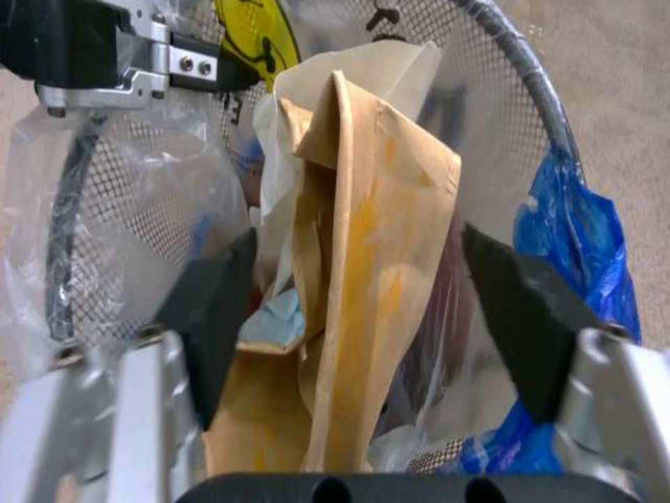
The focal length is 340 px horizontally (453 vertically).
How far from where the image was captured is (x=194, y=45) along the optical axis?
0.185 metres

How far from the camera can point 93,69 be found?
14.3 centimetres

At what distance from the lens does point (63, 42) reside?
0.132m

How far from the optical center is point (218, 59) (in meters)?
0.199

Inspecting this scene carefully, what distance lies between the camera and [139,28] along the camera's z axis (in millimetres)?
161

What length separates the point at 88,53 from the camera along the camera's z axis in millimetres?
140

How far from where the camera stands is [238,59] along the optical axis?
0.699 feet
